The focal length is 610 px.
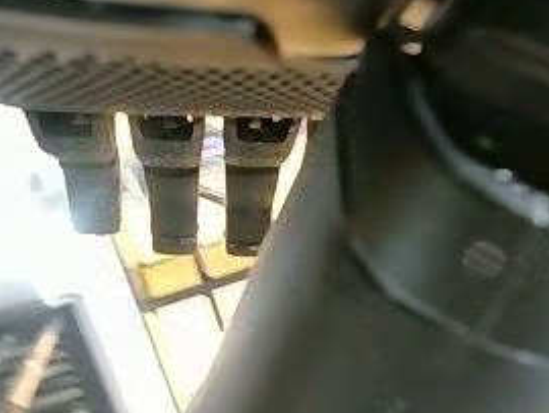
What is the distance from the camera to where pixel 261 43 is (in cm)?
6.4

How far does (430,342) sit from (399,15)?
29 mm

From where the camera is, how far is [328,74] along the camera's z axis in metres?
0.073

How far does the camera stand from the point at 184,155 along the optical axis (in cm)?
14.1

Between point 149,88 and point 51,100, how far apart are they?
0.015 m

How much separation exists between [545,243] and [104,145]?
11.1 centimetres

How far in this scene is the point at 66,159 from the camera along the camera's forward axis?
0.150 meters

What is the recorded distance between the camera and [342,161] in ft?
0.182

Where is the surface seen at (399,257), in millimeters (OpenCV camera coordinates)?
(10, 4, 51)

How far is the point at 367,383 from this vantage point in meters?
0.055

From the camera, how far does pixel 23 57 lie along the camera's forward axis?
7.0cm

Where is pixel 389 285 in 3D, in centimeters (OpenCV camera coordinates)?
(1.0, 0.7, 5.2)

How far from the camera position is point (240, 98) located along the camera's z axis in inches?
3.20

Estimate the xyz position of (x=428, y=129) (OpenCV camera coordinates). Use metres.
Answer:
(0.012, -0.006, 0.050)

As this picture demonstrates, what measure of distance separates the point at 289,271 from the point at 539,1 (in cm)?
3.0

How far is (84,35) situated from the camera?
6.4 centimetres
